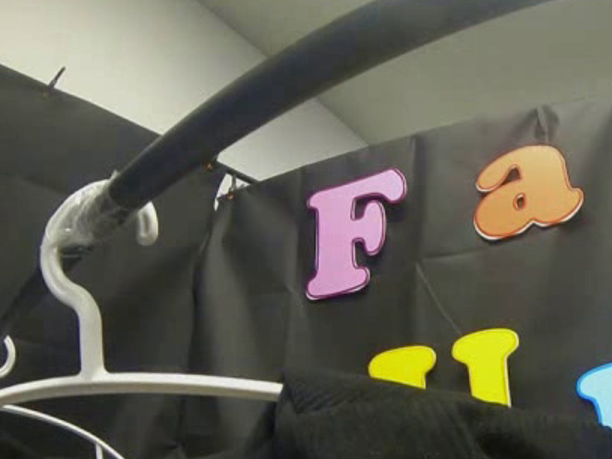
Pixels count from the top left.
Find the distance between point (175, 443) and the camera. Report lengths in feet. 3.1 feet
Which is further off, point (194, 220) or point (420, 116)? Point (420, 116)
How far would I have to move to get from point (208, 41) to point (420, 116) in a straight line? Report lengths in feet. 4.2 feet
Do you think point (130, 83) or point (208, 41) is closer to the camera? Point (130, 83)
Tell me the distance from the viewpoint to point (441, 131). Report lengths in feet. 3.8 feet
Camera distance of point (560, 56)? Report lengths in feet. 6.5 feet
